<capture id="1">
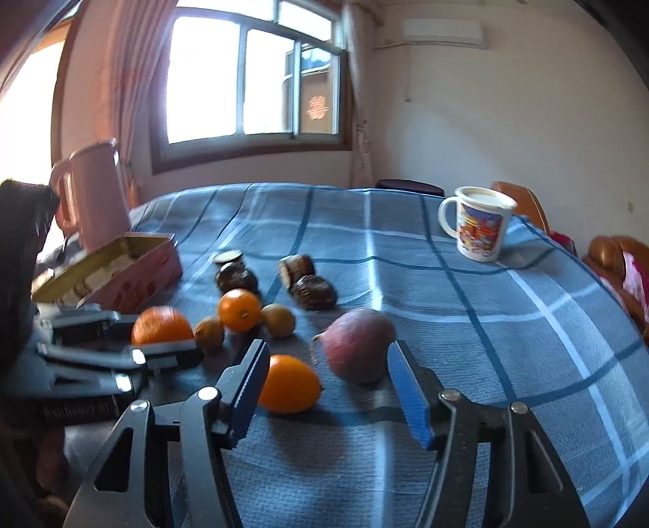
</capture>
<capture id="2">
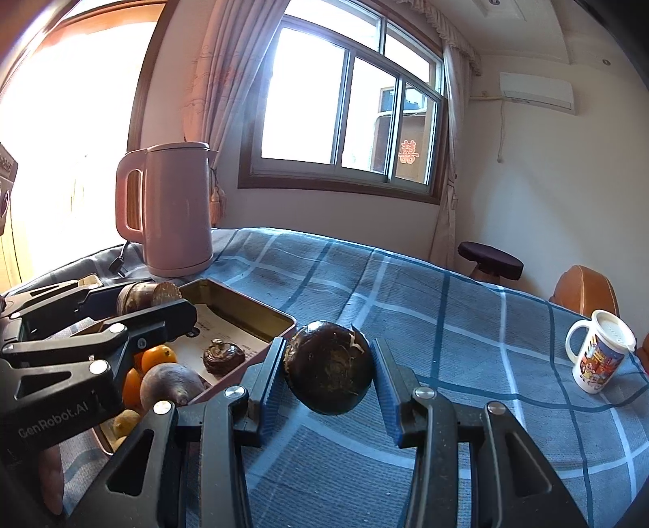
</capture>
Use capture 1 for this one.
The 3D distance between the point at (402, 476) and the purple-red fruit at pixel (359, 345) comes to 0.080 m.
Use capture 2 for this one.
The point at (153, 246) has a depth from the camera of 0.357 m.
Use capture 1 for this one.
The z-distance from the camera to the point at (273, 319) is 0.186 m.
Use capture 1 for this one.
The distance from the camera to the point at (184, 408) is 0.061 m.
